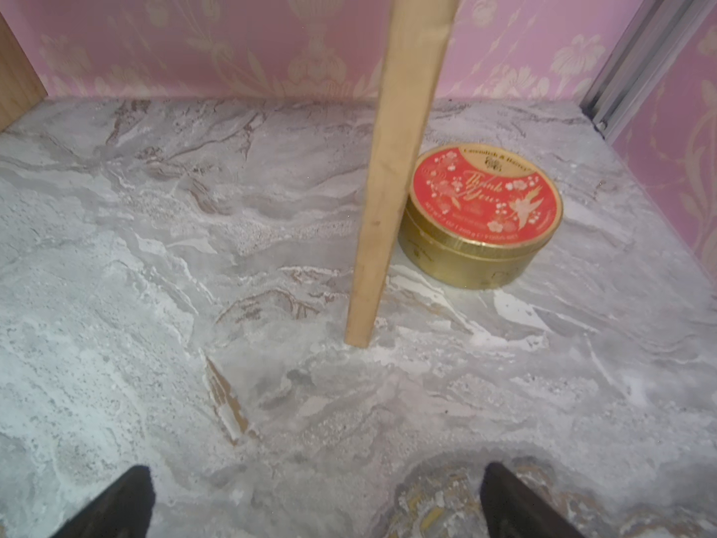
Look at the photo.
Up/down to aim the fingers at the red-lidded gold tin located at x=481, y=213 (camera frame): up
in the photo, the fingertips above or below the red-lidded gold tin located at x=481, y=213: below
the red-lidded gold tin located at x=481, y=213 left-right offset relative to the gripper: right by 4.1 inches
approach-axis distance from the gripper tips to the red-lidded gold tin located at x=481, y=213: 5.7 inches
